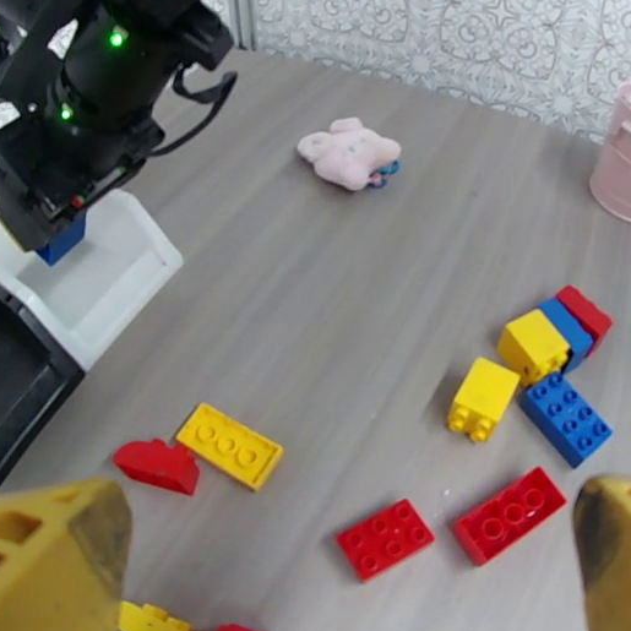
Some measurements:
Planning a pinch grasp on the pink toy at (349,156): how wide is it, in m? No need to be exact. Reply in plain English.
The width across the pink toy at (349,156) works out to 0.08m.
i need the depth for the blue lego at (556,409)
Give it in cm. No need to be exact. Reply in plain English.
The depth of the blue lego at (556,409) is 31cm.
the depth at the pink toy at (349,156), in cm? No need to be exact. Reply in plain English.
The pink toy at (349,156) is at a depth of 46cm.
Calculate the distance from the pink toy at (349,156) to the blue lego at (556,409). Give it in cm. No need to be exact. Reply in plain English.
The pink toy at (349,156) and the blue lego at (556,409) sit about 29cm from each other.
